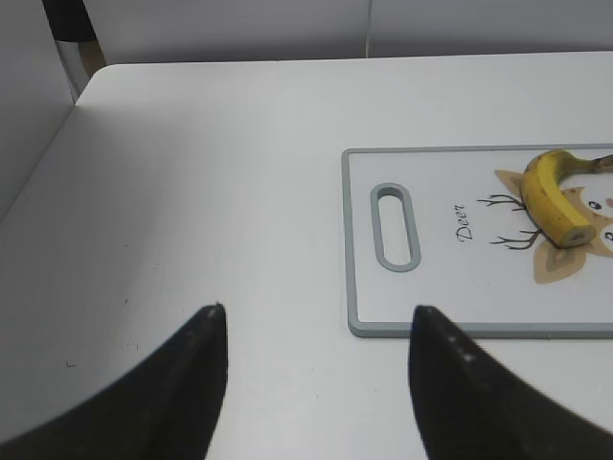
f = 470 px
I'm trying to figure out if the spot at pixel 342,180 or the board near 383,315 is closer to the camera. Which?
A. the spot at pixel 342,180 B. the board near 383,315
B.
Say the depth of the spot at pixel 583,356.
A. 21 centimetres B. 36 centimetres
B.
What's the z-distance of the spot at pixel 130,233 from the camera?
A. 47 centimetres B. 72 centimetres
A.
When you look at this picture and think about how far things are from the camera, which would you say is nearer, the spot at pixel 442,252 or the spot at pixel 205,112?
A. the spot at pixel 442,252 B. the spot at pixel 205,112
A.
